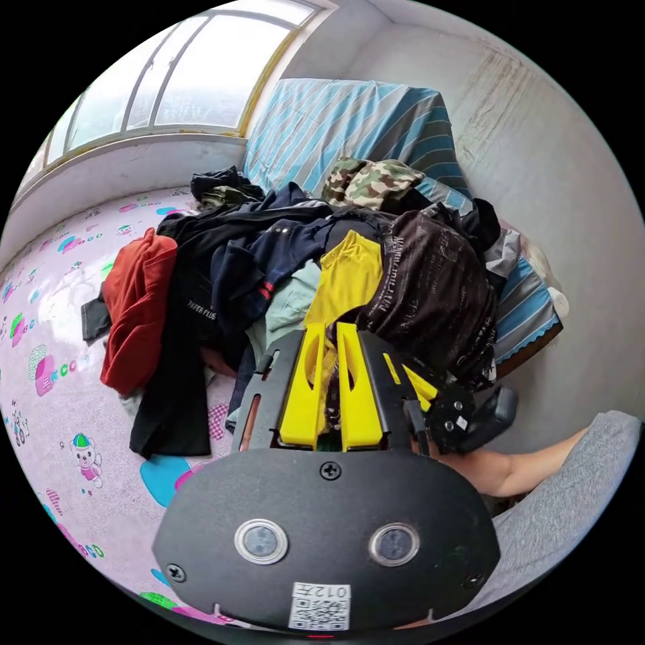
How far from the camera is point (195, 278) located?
1.117 feet

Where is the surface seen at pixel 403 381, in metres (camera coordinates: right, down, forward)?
(0.037, 0.025, 0.083)

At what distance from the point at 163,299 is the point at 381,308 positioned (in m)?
0.377

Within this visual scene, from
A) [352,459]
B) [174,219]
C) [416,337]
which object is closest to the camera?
[352,459]

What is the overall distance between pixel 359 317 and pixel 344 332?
150 millimetres

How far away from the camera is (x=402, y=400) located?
0.075 meters

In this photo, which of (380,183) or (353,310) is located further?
(380,183)

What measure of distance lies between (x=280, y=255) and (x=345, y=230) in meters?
0.141

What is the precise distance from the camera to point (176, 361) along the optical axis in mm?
312

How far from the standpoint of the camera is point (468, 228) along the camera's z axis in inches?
14.96

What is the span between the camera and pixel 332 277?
0.947 feet

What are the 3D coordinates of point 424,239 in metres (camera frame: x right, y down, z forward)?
(0.156, -0.139, 0.255)

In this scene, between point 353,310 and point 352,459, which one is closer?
point 352,459

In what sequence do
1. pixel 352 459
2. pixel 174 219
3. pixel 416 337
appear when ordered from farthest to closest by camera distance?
pixel 174 219
pixel 416 337
pixel 352 459

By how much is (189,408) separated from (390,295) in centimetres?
41.9

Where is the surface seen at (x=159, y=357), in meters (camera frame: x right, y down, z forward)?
(-0.322, 0.056, 0.283)

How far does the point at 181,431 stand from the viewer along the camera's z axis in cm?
26.8

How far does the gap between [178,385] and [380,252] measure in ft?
1.488

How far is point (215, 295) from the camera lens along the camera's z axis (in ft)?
0.989

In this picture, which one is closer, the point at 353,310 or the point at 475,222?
the point at 353,310

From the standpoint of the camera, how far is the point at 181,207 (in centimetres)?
70.5

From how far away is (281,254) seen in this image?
373 mm

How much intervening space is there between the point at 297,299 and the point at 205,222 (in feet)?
1.063
